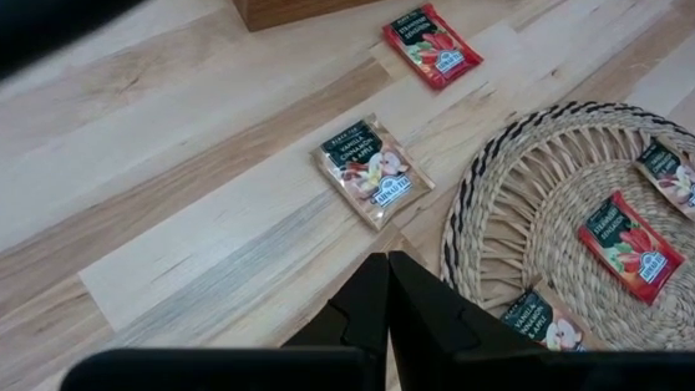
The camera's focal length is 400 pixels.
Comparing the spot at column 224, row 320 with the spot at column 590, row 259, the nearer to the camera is the spot at column 224, row 320.
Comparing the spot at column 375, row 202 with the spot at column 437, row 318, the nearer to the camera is the spot at column 437, row 318.
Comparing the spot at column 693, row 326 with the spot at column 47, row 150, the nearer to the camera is the spot at column 47, row 150.
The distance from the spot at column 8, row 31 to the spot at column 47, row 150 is 3.8 inches.
